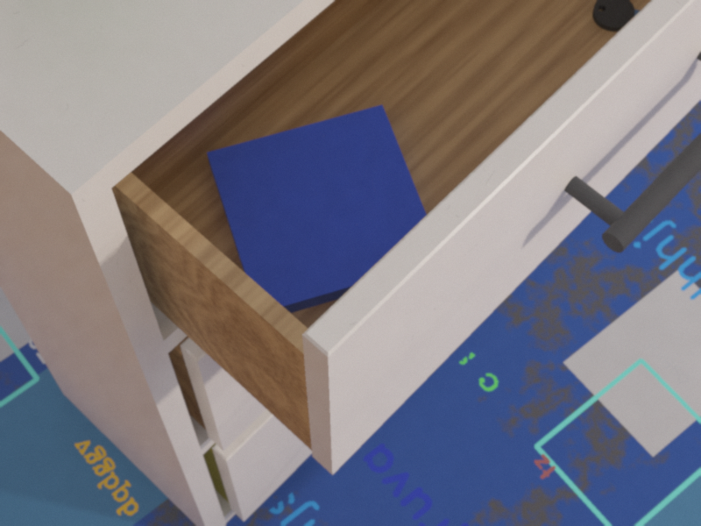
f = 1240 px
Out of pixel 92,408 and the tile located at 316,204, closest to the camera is the tile located at 316,204.
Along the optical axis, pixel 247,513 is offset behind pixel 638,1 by 18.2 centimeters.
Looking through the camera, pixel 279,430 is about 75.3 centimeters away.
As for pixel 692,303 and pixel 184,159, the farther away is pixel 692,303.
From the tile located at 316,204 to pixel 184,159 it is 6.8 centimeters.
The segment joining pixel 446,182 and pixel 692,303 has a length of 39.5 centimeters.
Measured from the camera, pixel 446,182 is 59.2 centimeters away.
